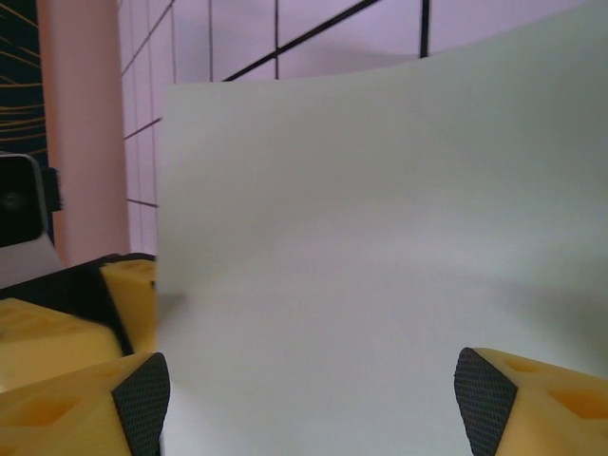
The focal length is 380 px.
required vertical gripper shift to the paper at column 380, row 190, wrist frame: 2.1 centimeters up
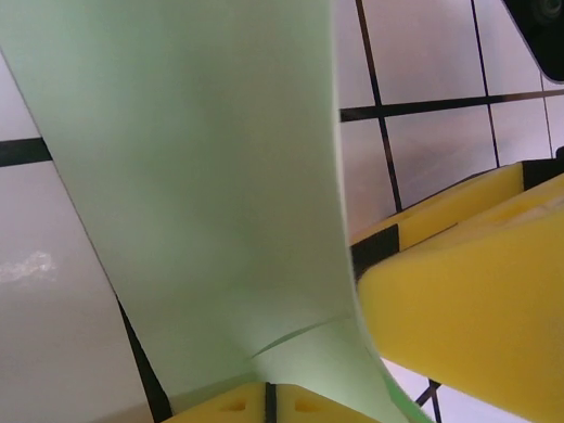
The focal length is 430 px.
required vertical gripper shift to the paper at column 192, row 182, wrist frame: 4.5 centimeters up
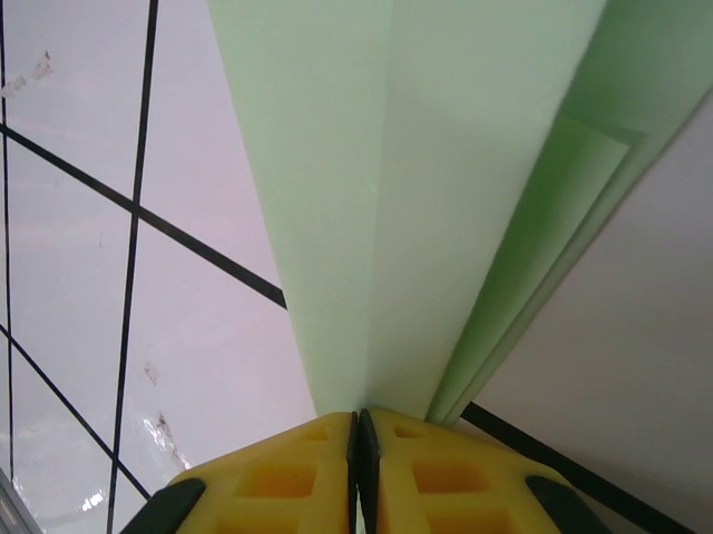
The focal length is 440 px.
required vertical gripper shift to the folded paper at column 446, row 167, wrist frame: 5.5 centimeters up
